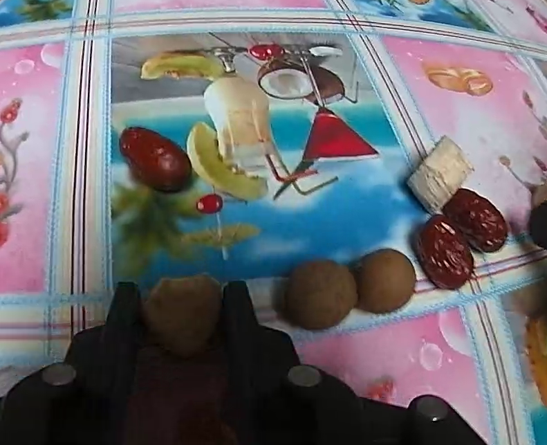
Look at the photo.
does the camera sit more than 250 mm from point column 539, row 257 no
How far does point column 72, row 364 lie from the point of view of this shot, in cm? roughly 7.8 cm
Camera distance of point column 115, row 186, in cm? roughly 14.2 cm
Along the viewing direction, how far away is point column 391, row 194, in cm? roughly 16.6 cm
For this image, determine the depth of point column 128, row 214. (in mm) roughly 138 mm
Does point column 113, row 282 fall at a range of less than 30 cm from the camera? yes
